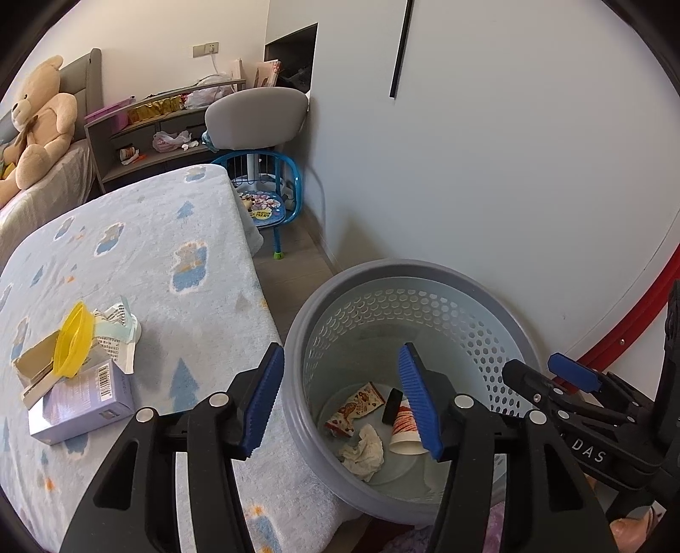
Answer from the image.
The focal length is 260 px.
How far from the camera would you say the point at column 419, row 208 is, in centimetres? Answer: Along the camera's viewing axis, the point at column 419, row 208 is 45.9 cm out.
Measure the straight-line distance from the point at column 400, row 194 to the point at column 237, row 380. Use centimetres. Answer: Going straight from the point at column 400, row 194 to the point at column 237, row 380 covers 49.2 cm.
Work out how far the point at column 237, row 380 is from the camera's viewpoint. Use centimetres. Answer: The point at column 237, row 380 sits 8.7 cm from the camera.
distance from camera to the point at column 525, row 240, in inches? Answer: Looking through the camera, the point at column 525, row 240 is about 10.9 in away.
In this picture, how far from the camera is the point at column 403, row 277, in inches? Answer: Relative to the camera, the point at column 403, row 277 sits at a depth of 11.5 in.
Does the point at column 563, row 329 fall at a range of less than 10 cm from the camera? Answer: nope
